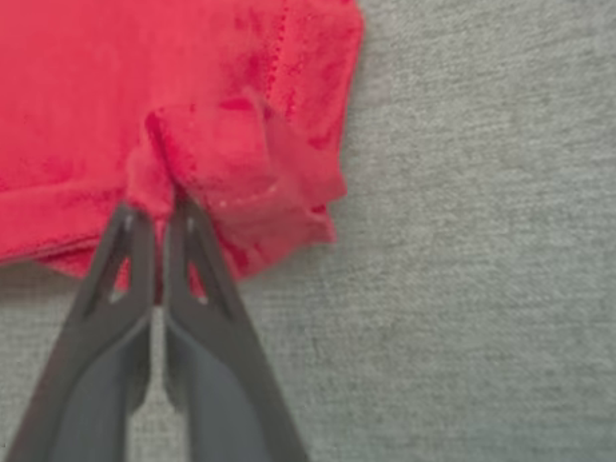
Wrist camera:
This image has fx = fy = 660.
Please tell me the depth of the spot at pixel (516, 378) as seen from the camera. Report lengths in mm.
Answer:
Approximately 136 mm.
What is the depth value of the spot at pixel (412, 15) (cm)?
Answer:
14.9 cm or so.
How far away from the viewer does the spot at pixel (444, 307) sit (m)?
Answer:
It's roughly 0.140 m from the lens.
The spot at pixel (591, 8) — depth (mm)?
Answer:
Close to 139 mm.
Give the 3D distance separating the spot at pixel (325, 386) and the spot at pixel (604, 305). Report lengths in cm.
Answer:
My estimate is 5.2 cm.
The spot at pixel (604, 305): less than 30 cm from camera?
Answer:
Yep.
